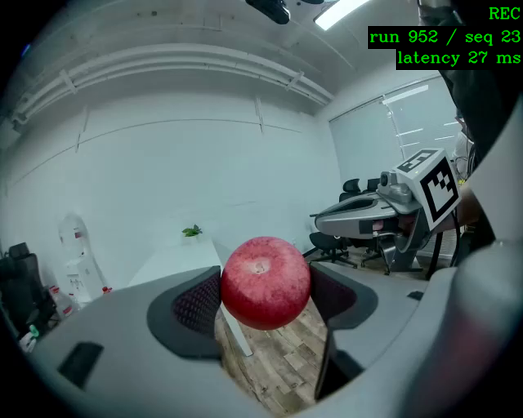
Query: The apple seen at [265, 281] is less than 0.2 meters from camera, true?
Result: yes
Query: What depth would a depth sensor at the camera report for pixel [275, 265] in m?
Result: Its depth is about 0.08 meters.
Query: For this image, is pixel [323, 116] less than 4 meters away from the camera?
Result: yes
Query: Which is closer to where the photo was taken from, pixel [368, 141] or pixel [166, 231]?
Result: Pixel [166, 231], by the look of it.
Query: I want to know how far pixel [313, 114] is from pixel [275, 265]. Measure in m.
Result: About 3.05 meters apart.
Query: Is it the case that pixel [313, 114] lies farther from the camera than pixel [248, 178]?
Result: yes
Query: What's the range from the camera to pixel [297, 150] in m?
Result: The camera is 1.88 meters from pixel [297, 150].
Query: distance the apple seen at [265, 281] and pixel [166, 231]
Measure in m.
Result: My estimate is 1.42 meters.
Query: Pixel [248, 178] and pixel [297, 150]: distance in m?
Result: I'd say 1.03 meters.
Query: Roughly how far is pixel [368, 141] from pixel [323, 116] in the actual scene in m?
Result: About 1.05 meters.
